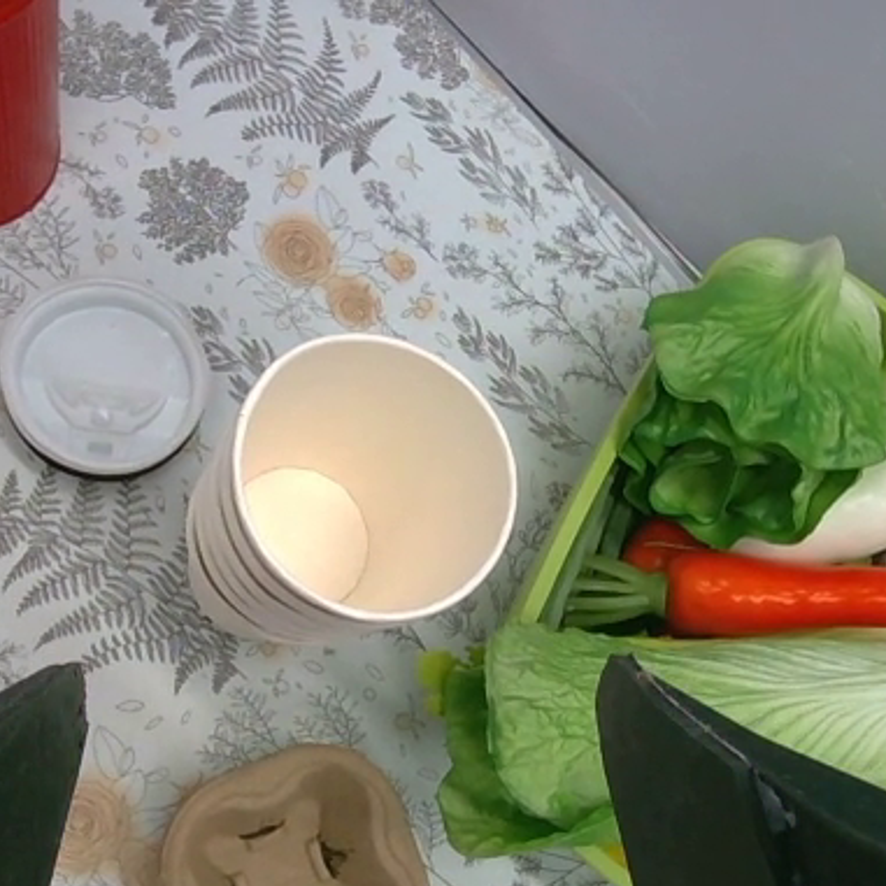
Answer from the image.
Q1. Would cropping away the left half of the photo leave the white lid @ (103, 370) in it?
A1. No

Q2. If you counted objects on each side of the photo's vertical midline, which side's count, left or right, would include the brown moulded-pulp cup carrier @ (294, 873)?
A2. Left

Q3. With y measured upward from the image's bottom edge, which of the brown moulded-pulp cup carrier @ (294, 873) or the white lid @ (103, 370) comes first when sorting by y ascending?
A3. The brown moulded-pulp cup carrier

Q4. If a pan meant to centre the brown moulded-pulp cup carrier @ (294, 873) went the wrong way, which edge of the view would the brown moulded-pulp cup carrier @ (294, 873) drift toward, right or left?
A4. Left

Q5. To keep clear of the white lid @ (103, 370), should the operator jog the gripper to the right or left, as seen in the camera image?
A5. Right

